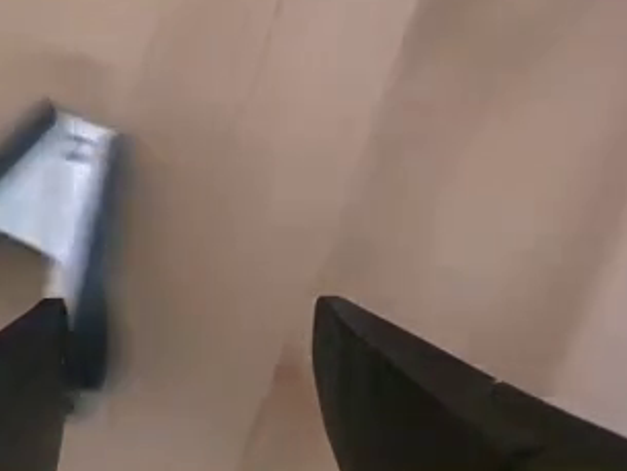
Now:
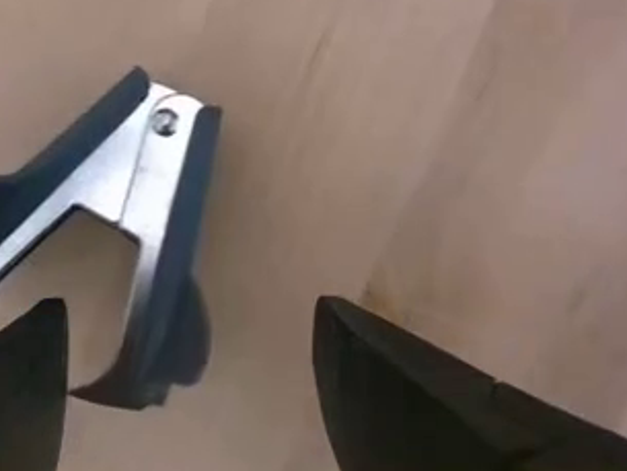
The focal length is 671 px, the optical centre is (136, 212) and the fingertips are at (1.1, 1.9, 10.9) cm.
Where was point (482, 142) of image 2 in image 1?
[384, 205]
